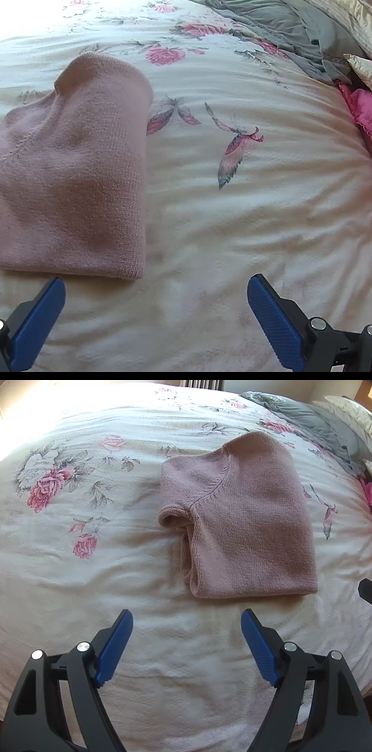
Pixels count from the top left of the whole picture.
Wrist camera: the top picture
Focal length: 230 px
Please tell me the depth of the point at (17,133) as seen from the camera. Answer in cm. Roughly 24 cm.
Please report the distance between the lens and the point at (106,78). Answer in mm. Roughly 242 mm.
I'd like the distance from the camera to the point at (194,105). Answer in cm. Roughly 34 cm.
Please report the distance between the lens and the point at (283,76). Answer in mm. Roughly 415 mm.
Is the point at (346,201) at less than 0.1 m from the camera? No.
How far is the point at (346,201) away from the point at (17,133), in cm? Roughly 54 cm.
